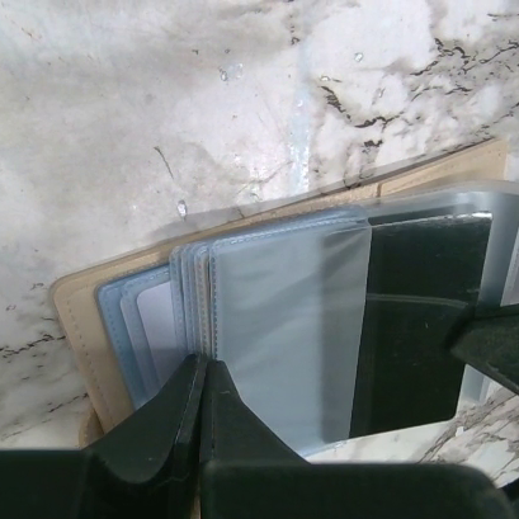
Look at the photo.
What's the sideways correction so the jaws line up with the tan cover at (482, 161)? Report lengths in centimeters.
9.5 right
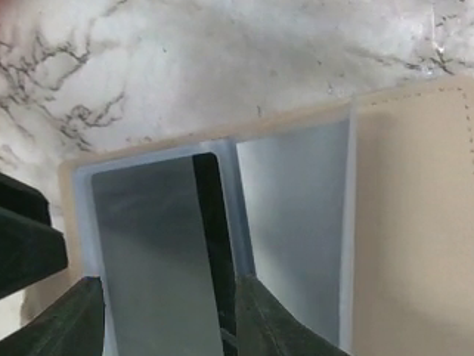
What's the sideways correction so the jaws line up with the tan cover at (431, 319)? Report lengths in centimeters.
7.7 right
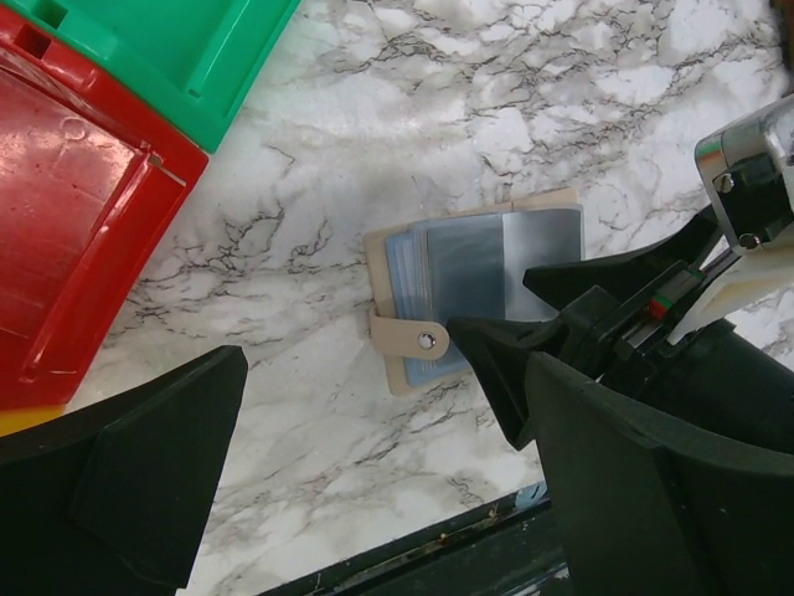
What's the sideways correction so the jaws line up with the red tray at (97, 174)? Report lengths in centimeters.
12.2 left
